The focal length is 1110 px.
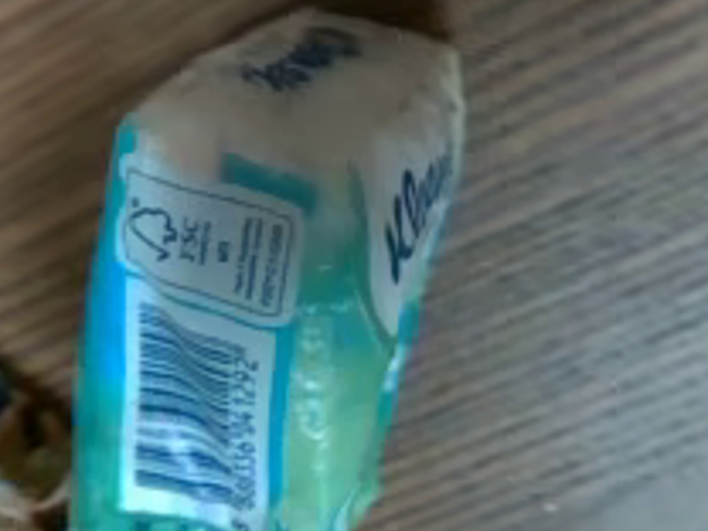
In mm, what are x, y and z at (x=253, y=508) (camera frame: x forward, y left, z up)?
(119, 10, -26)

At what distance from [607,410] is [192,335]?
80 mm

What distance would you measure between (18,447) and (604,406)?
87mm

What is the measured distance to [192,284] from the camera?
10.3 centimetres

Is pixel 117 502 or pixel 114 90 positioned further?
pixel 114 90

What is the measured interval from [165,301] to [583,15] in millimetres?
67

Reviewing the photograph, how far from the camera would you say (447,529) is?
177mm

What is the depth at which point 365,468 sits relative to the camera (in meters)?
0.116

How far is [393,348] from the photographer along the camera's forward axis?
11.1 centimetres

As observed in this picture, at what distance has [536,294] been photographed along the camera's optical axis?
157 millimetres

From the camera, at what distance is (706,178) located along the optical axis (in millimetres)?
146

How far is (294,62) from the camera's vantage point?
117 millimetres

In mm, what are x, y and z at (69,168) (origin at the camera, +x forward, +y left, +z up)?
(157, 40, 14)

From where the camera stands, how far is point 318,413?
0.352ft

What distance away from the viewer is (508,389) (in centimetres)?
16.4

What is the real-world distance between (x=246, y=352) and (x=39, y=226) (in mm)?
69

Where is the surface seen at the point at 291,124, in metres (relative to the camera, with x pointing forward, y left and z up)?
(0.104, 0.006, 0.013)
